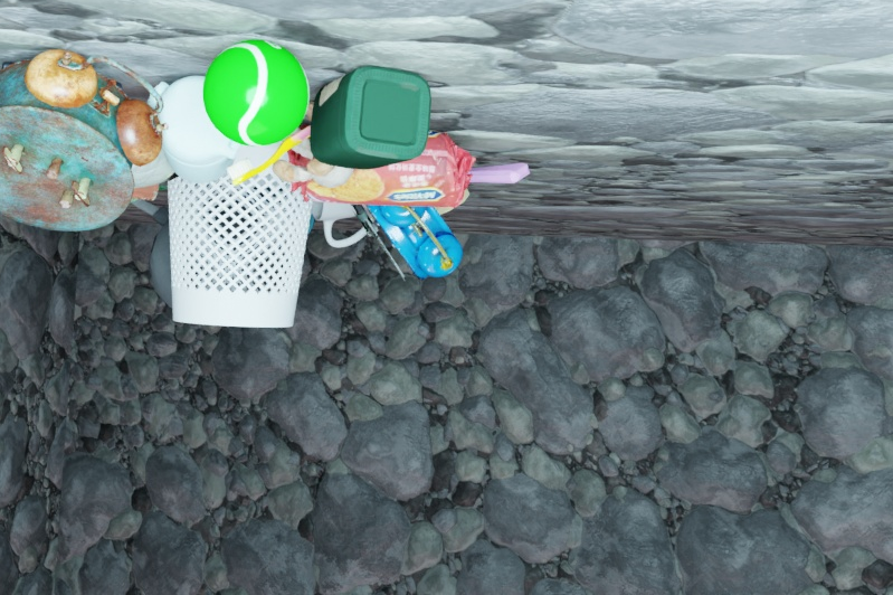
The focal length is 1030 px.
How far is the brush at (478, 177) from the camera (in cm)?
115.5
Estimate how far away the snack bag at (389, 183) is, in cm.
97.2
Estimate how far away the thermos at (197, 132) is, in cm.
83.3
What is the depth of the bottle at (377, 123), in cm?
74.5
